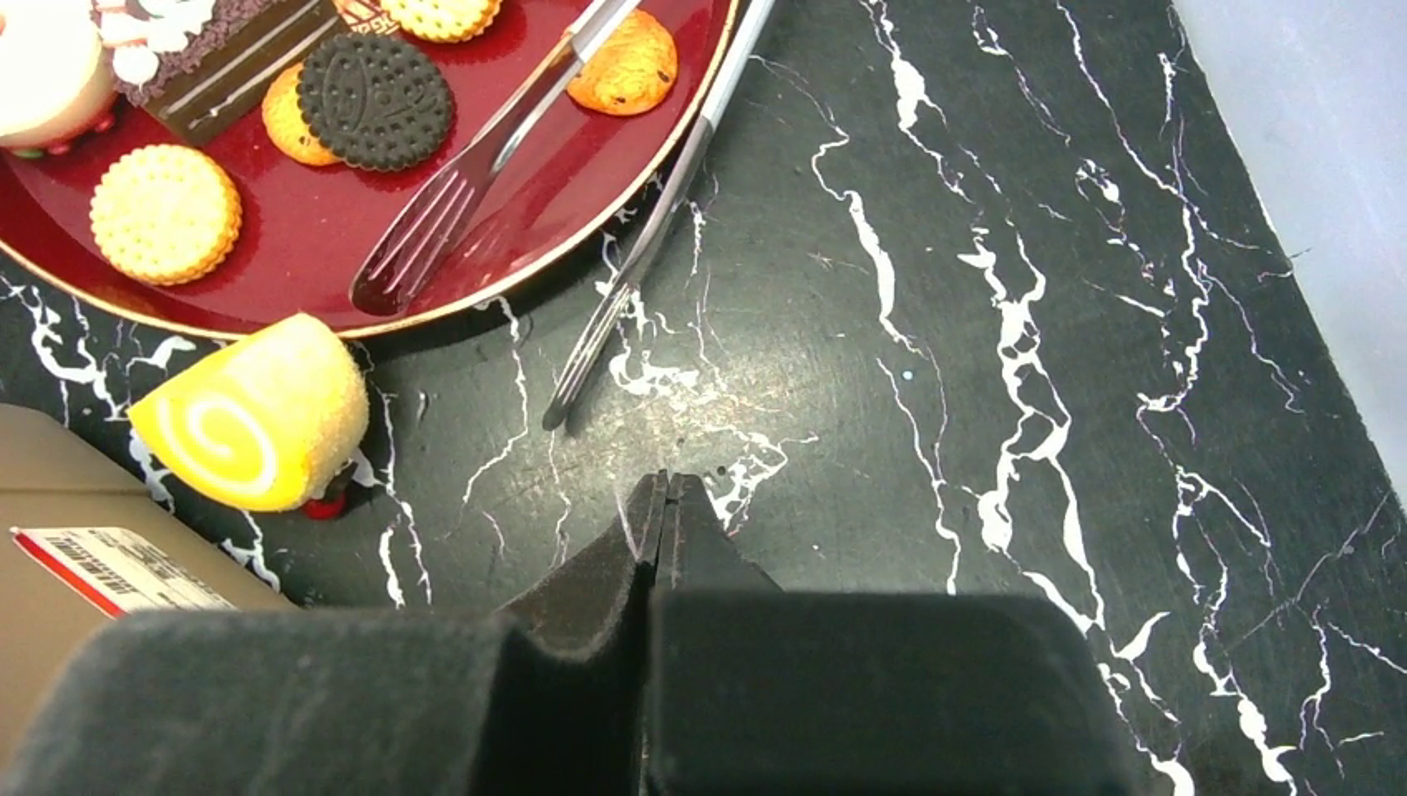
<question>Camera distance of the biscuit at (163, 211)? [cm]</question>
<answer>24.3 centimetres.</answer>
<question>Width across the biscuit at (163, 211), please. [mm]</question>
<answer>48 millimetres.</answer>
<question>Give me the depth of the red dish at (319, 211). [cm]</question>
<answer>25.8 centimetres.</answer>
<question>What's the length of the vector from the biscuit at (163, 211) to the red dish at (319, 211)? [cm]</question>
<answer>4.8 centimetres.</answer>
